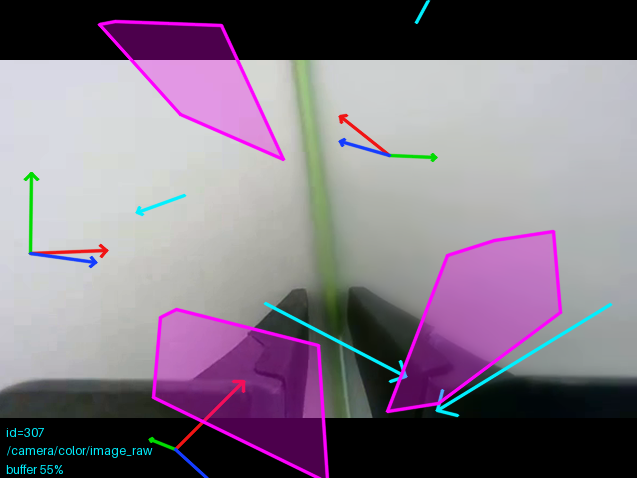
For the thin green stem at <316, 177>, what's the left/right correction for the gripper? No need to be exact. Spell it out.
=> Left by four millimetres.
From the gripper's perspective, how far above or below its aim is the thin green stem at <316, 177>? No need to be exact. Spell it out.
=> Up by forty millimetres.
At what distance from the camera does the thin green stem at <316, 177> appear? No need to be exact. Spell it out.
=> Ninety-eight millimetres.
